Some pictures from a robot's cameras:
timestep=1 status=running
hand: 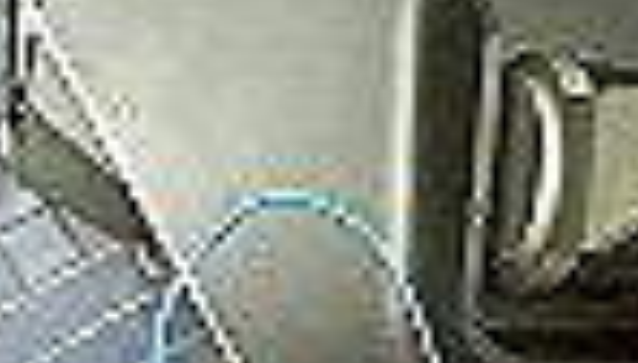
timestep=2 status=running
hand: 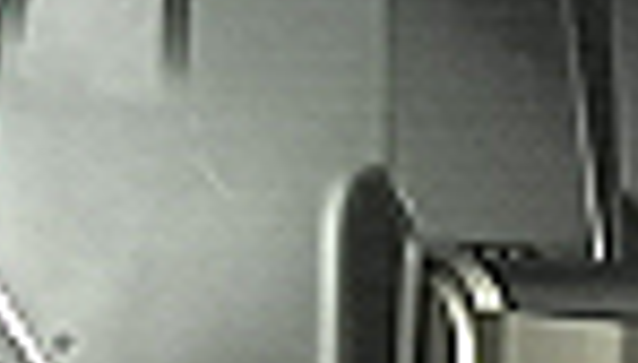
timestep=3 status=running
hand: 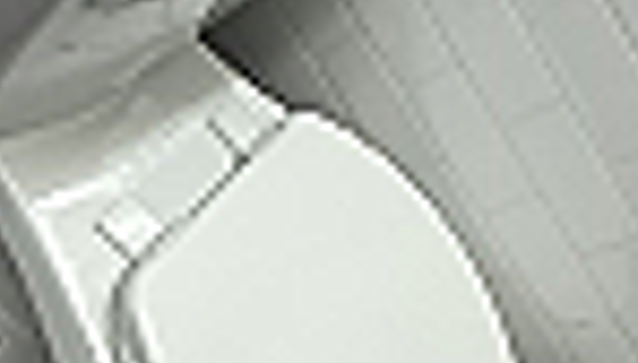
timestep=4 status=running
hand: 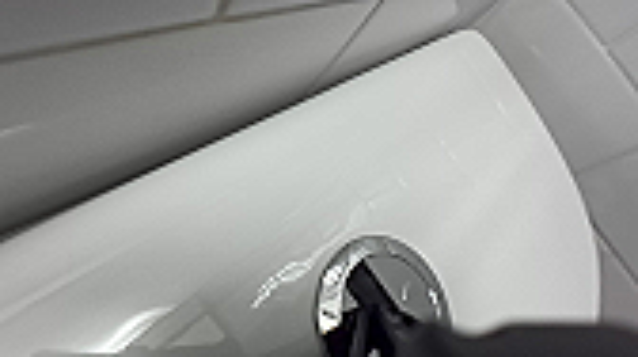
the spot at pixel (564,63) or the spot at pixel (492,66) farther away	the spot at pixel (492,66)
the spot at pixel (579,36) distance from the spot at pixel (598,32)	0.4 inches
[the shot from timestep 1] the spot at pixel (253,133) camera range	16.6 inches
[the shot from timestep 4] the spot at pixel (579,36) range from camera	9.6 inches
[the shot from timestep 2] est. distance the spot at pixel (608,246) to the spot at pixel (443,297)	8.4 inches
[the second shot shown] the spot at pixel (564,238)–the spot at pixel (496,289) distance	6.8 inches
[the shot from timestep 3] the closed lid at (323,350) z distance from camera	26.9 inches
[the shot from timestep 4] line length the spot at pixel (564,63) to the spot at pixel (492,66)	3.1 inches
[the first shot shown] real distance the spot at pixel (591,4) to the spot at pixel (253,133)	10.0 inches
